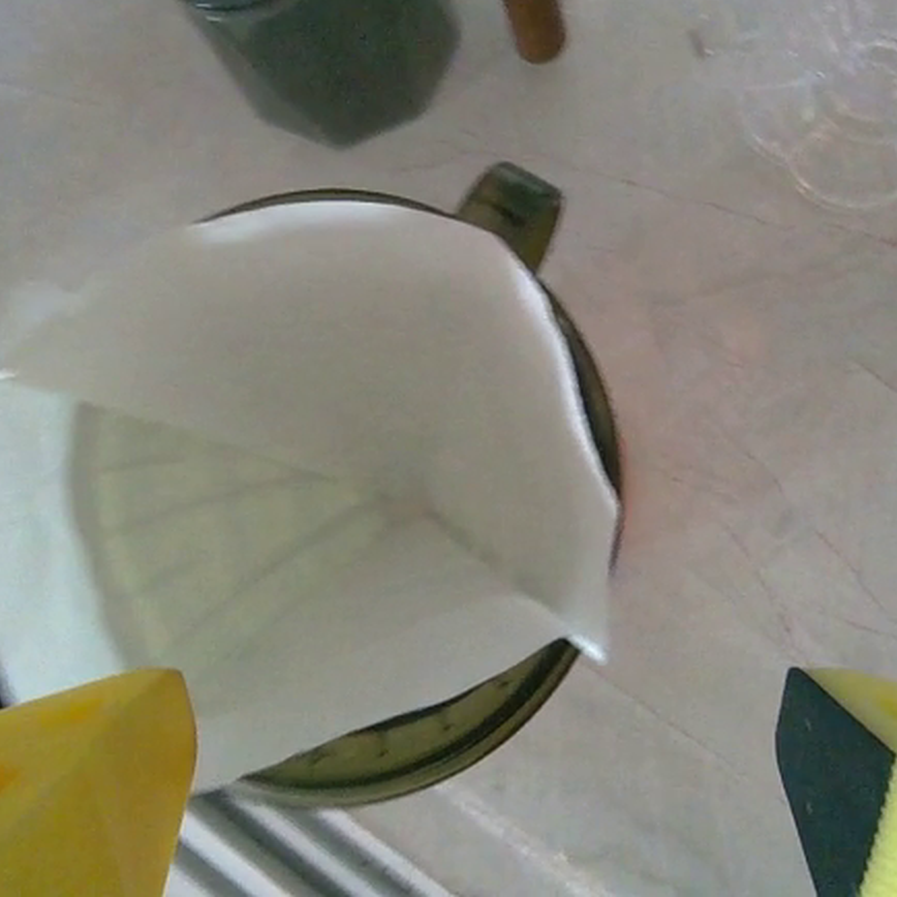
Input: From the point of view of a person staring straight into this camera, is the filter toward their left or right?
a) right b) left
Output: a)
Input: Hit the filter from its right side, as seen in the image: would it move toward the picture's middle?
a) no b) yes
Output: a)
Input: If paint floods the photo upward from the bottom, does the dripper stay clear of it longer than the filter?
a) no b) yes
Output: b)
